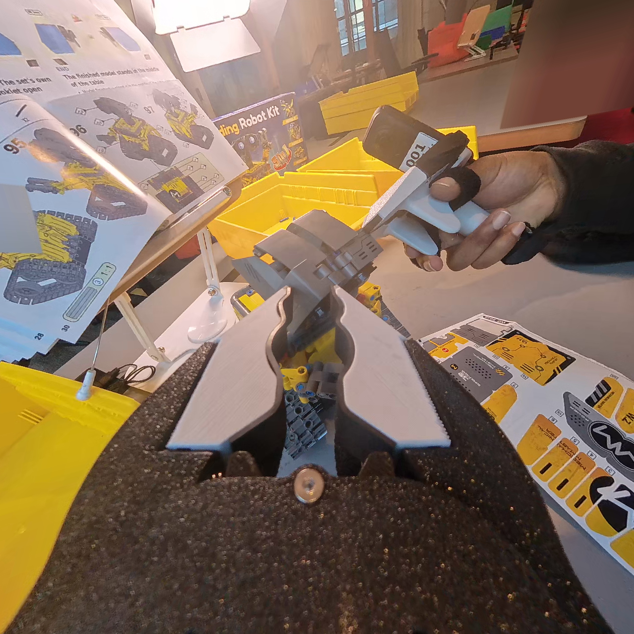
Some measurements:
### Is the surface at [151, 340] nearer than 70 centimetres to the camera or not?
Yes

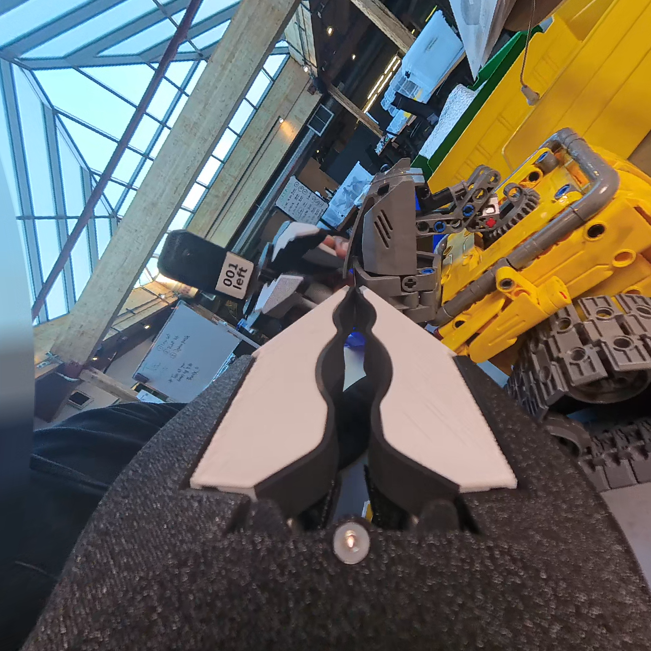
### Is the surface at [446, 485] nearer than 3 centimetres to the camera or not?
No

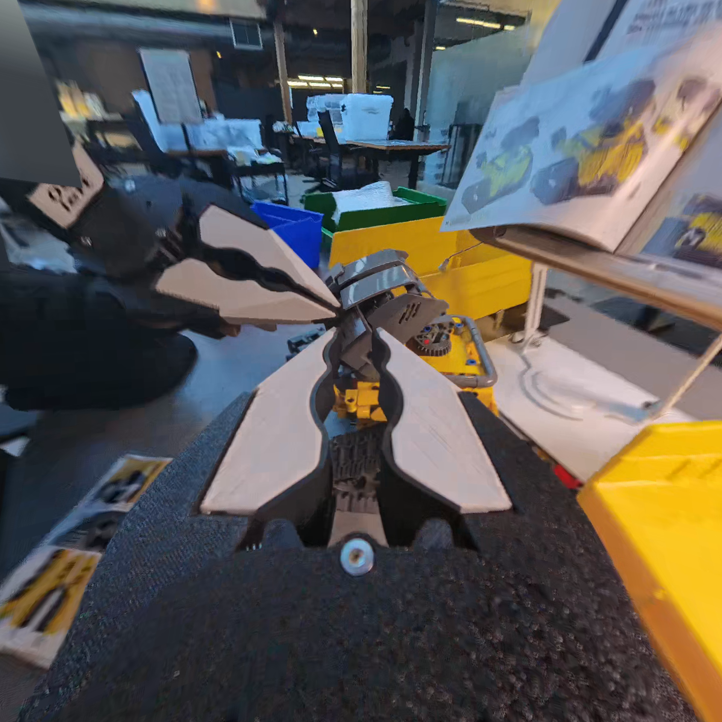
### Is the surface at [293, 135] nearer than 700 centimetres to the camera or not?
Yes

